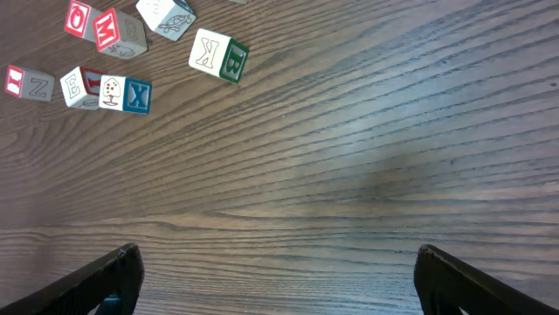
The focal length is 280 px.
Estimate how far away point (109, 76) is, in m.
0.250
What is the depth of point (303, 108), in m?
0.215
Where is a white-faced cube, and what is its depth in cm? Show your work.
Position in the image: (168, 14)
Edges: (145, 20), (194, 20)
Span in the image = 194 - 145 = 49 px
Real span ~ 3.9 cm
Distance from the camera = focal length * real span / span in the image = 280 * 3.9 / 49 = 22.3 cm
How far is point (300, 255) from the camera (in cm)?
22.0
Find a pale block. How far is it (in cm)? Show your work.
Position in the image: (30, 84)
Edges: (26, 98), (32, 70)
Span in the image = sqrt((32 - 26)**2 + (98 - 70)**2) = 29 px
Real span ~ 3.1 cm
Distance from the camera = focal length * real span / span in the image = 280 * 3.1 / 29 = 29.9 cm
